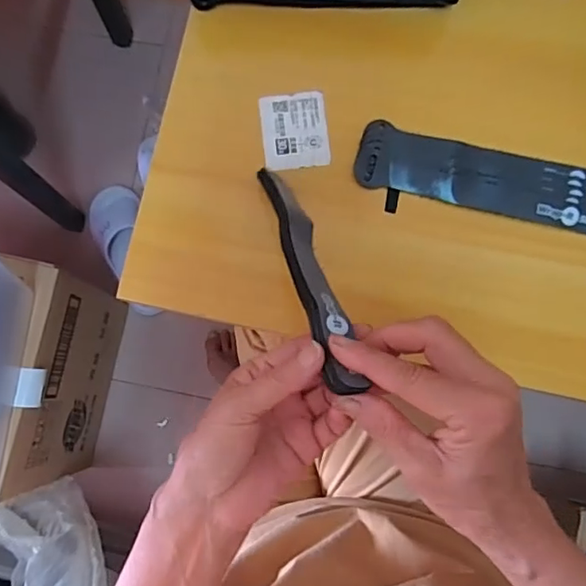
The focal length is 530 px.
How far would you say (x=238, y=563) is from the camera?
348 millimetres

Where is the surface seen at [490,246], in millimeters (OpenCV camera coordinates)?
(144, -33, 401)

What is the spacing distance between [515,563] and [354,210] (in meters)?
0.248

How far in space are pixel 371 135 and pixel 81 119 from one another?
2.403 feet

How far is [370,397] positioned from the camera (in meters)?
0.262

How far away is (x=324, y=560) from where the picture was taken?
0.340 metres

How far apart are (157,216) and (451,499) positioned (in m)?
0.270

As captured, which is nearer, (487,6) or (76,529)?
(487,6)

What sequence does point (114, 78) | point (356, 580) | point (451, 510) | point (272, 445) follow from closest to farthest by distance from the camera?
point (451, 510) → point (272, 445) → point (356, 580) → point (114, 78)

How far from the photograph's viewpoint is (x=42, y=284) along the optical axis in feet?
1.984

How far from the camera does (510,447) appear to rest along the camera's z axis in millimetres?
251

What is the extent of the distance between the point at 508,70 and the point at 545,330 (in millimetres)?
216

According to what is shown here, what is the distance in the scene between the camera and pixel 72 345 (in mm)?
694

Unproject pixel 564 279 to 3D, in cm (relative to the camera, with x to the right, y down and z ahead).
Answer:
(19.6, -0.9, 39.9)

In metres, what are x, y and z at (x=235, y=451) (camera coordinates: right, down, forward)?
(-0.030, 0.082, 0.267)

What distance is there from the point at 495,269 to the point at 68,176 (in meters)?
0.777

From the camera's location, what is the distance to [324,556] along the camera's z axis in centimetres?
34.2

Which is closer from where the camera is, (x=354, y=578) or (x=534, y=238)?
(x=354, y=578)

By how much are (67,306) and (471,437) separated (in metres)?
0.549

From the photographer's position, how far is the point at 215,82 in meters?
0.421

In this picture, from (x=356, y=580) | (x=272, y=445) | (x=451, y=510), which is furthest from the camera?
(x=356, y=580)

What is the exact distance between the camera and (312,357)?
10.62 inches

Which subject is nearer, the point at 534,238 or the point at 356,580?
the point at 356,580
